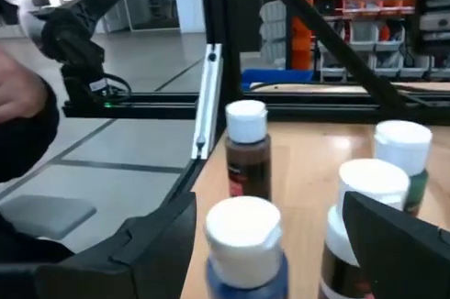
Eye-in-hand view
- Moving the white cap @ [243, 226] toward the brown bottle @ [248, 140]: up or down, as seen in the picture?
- Up.
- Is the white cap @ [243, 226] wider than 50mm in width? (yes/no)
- No.
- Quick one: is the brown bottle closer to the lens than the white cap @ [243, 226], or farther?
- Farther.
